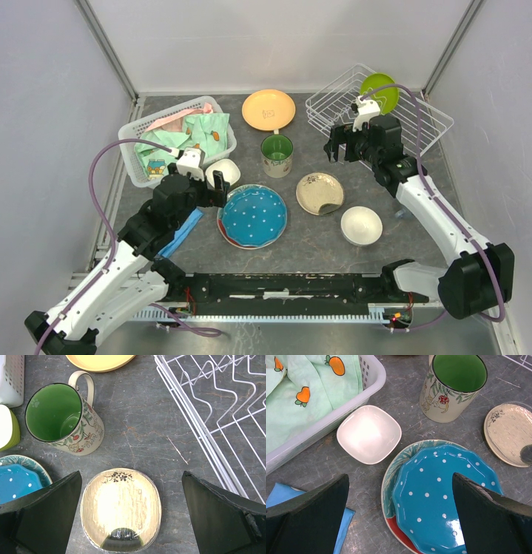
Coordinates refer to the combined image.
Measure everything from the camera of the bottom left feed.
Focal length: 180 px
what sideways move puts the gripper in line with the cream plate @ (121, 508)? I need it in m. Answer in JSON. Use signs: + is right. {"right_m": -0.021}
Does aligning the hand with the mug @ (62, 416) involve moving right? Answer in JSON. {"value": false}
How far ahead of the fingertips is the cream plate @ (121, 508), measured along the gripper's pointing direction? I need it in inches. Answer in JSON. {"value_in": 2.2}
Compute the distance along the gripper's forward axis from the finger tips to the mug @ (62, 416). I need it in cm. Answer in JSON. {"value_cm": 20.6}
